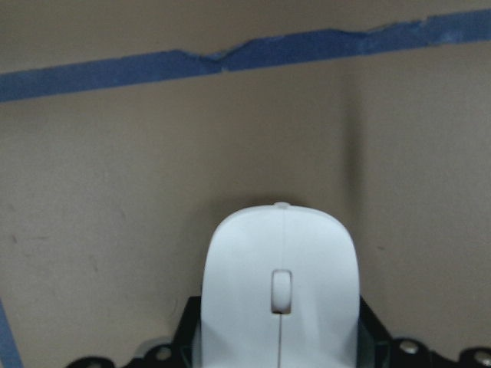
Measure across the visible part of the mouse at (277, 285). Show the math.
Actual span ~ 5.7 cm
Opposite edges: (202, 285), (359, 285)
Span in the image = 359 - 202 = 157 px
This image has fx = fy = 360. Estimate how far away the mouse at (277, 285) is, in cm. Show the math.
Depth = focal length * actual span / span in the image = 360 * 5.7 / 157 = 13.1 cm
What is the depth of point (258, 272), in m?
0.13
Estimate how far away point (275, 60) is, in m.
0.13
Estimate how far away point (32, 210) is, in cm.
14.7
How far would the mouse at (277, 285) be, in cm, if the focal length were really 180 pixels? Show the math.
Depth = focal length * actual span / span in the image = 180 * 5.7 / 157 = 6.5 cm
